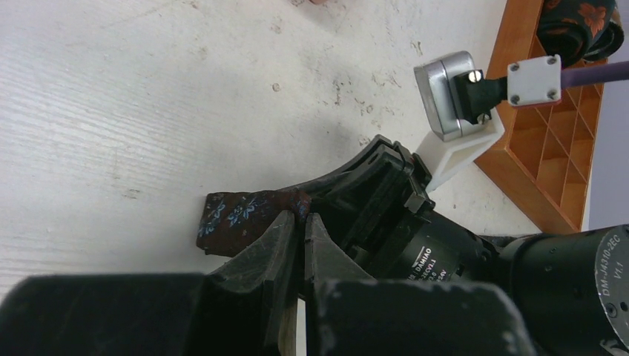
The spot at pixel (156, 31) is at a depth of 20.2 centimetres.
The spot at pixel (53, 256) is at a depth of 17.2 centimetres.
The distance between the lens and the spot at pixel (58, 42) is 17.4 centimetres.
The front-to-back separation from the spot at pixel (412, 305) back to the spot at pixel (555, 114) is 44.9 centimetres.
